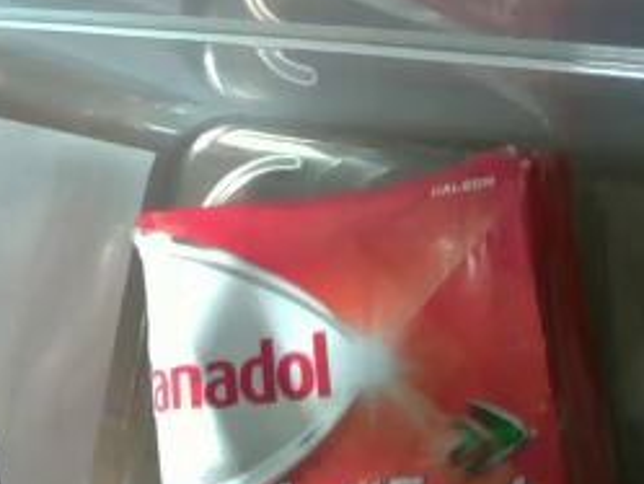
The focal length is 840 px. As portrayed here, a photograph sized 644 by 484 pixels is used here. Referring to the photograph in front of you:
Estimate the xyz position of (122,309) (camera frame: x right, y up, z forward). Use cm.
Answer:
(-4.5, -1.5, 19.2)

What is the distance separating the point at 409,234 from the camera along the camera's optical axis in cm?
12.1

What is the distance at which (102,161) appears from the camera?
172mm

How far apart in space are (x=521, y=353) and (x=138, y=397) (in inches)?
4.10

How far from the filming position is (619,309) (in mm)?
141

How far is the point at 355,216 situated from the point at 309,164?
0.157ft

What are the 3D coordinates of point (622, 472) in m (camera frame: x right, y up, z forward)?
(0.049, -0.037, 0.138)

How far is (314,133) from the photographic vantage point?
170mm

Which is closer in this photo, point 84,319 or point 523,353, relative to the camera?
point 523,353

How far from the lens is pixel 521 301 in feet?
0.371

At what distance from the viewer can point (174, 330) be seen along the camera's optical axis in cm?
13.7

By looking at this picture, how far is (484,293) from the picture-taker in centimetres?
11.5

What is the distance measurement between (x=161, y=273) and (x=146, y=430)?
6.0 centimetres

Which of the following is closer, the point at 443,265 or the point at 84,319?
the point at 443,265

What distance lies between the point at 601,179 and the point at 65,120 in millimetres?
98

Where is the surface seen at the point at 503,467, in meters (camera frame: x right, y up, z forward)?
(0.024, -0.029, 0.111)

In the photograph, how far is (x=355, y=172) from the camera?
0.546 ft

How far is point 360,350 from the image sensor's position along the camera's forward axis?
12.2cm

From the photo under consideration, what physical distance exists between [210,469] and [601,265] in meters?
0.072

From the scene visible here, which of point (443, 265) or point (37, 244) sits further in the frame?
point (37, 244)

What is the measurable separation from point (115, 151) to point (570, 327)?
10.0 centimetres
